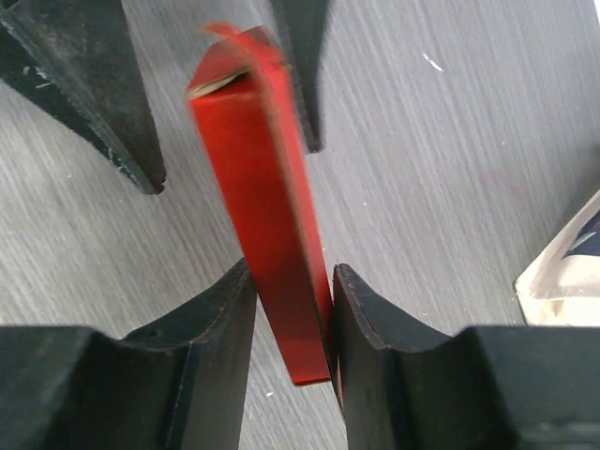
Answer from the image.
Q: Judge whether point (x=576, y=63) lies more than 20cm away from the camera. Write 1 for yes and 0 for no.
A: 1
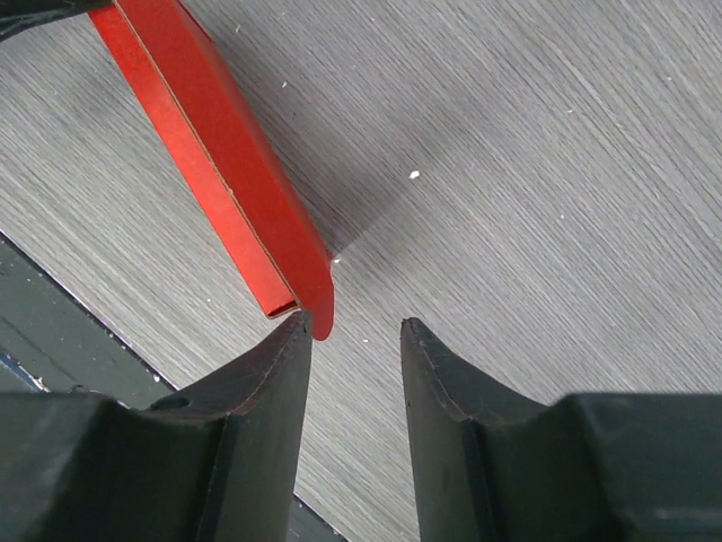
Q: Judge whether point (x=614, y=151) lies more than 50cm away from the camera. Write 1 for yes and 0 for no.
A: 0
